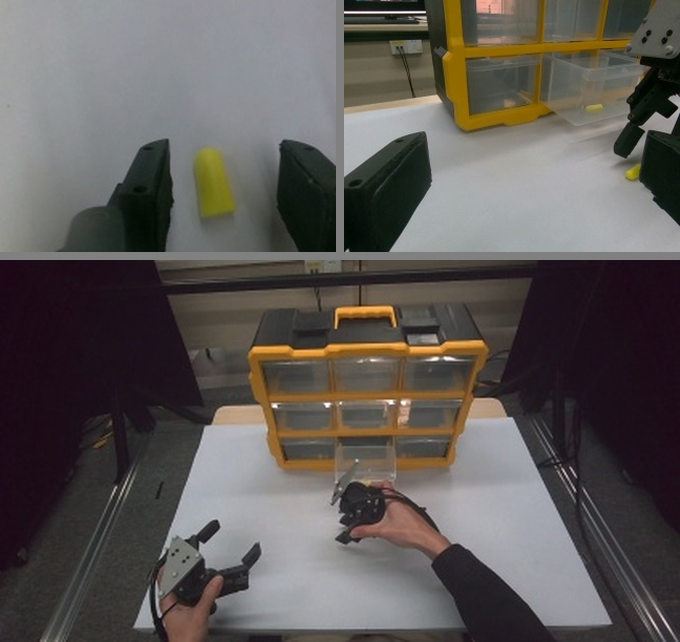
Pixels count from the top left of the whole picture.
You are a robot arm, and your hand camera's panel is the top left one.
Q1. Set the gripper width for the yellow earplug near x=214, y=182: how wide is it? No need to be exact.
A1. The yellow earplug near x=214, y=182 is approximately 13 millimeters in width.

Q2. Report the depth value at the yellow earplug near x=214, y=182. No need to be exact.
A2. The depth at the yellow earplug near x=214, y=182 is 112 millimeters.

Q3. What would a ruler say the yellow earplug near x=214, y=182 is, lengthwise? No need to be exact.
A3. The true length of the yellow earplug near x=214, y=182, not its pixel size, is 25 millimeters.

